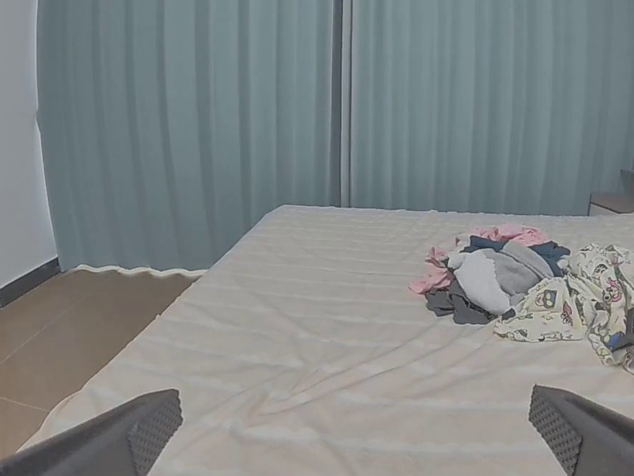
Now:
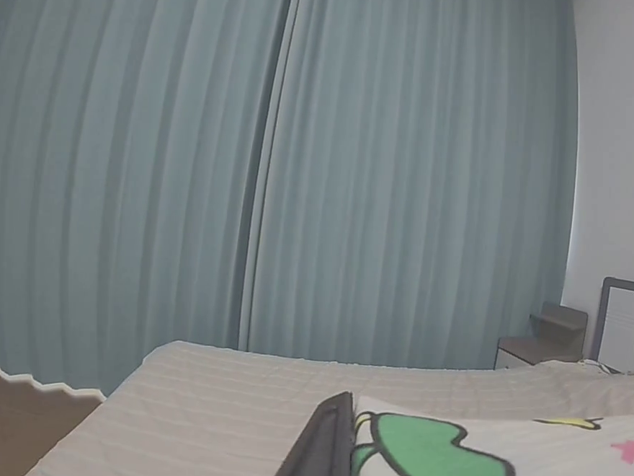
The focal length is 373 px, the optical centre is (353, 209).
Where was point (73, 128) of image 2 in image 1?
[155, 29]
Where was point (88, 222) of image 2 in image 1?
[185, 113]
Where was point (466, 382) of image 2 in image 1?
[564, 224]
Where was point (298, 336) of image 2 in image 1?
[397, 196]
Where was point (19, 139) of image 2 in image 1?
[105, 52]
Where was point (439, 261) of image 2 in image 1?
[528, 113]
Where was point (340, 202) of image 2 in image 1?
[425, 59]
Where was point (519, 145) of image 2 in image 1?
out of view
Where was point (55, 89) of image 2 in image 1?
out of view
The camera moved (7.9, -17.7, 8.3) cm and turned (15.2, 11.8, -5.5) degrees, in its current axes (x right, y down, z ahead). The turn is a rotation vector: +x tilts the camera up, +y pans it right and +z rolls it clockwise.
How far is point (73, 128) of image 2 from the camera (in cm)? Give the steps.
Match in image 1: (155, 29)
Lens distortion: too large to triangulate
Depth ≈ 143.9 cm
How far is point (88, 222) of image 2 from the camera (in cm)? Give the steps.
Match in image 1: (185, 113)
Lens distortion: too large to triangulate
Depth ≈ 146.6 cm
